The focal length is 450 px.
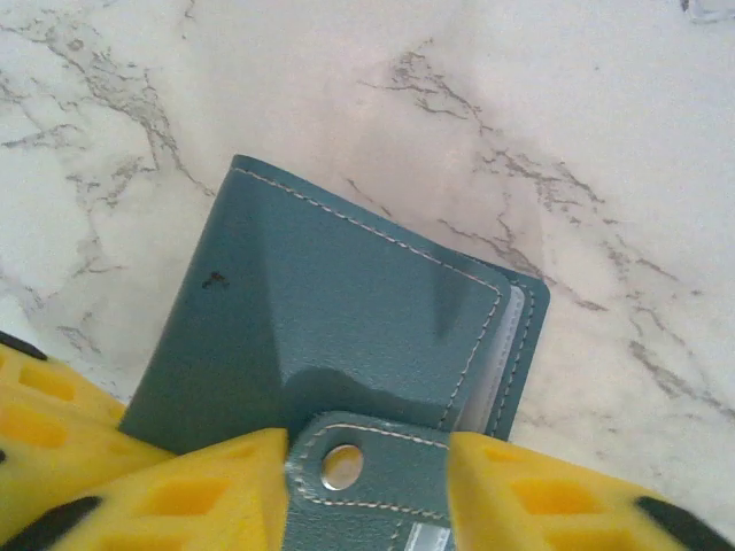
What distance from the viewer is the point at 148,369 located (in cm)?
8.3

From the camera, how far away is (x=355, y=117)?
5.02 inches

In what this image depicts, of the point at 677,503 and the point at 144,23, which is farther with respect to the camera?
the point at 144,23

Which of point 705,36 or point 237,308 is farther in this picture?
point 705,36

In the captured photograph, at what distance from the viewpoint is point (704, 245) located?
0.358ft

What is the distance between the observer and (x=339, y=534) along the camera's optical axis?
0.321 ft

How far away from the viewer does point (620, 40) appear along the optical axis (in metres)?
0.115

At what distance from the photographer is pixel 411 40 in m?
0.125

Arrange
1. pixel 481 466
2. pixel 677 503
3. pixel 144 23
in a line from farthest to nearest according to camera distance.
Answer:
pixel 144 23
pixel 677 503
pixel 481 466

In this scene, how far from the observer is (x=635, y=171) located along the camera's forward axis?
113mm

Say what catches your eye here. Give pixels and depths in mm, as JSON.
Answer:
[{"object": "teal wallet", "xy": [334, 311], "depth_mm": 89}]

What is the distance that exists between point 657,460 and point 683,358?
0.026 meters

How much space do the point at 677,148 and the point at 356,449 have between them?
0.105m

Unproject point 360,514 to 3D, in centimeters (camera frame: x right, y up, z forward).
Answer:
(-0.1, -4.7, 9.1)

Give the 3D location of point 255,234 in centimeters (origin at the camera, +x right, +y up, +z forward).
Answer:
(-2.1, 0.8, 8.4)

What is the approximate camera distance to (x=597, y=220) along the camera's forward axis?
0.375 ft

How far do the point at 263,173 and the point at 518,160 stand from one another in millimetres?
69
